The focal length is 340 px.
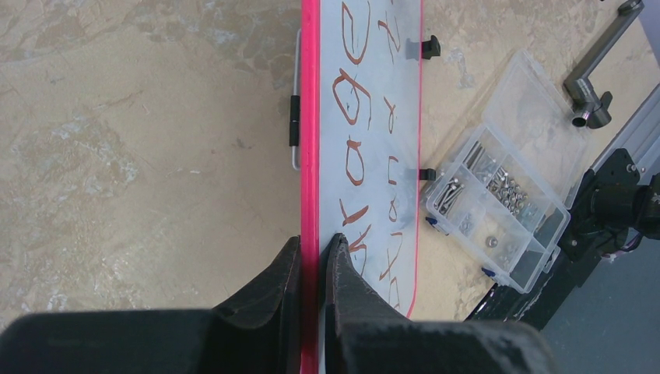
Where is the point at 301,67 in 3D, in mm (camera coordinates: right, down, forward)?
(-13, -46, 124)

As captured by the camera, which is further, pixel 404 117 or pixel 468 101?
pixel 468 101

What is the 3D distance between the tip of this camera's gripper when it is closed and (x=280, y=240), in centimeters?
22.3

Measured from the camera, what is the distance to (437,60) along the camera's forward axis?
0.418 meters

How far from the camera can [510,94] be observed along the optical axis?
0.457 metres

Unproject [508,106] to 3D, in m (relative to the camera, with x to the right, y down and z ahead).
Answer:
(0.239, -0.115, 0.458)

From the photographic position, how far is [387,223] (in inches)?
9.54

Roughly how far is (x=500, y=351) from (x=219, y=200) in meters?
0.336

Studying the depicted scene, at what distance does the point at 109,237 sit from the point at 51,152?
0.088 meters

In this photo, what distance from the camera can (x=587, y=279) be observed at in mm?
524

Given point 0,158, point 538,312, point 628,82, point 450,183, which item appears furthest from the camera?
point 628,82

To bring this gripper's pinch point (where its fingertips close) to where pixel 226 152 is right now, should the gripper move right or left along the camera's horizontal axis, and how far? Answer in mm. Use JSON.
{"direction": "left", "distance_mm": 103}

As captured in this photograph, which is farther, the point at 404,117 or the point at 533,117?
the point at 533,117

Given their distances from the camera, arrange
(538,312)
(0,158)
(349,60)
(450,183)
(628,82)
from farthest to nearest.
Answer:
(628,82) > (538,312) > (450,183) > (0,158) > (349,60)

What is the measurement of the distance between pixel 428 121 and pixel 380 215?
237 millimetres

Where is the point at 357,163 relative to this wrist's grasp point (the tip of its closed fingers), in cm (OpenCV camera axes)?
(2.0, -3.8, 2.5)

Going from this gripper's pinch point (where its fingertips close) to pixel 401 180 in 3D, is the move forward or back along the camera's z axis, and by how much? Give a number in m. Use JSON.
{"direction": "forward", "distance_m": 0.152}

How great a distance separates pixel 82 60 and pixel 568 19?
620mm

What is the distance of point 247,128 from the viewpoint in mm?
346

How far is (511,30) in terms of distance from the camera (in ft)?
1.494

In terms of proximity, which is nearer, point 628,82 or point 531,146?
point 531,146

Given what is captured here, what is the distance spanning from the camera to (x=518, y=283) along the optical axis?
1.430 ft

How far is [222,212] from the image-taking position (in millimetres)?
342

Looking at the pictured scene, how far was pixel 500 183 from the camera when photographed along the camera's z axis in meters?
0.448

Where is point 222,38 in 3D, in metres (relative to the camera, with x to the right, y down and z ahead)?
(-0.113, -0.151, 0.333)

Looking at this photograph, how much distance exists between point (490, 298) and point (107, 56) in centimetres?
53.2

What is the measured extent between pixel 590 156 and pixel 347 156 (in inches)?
21.00
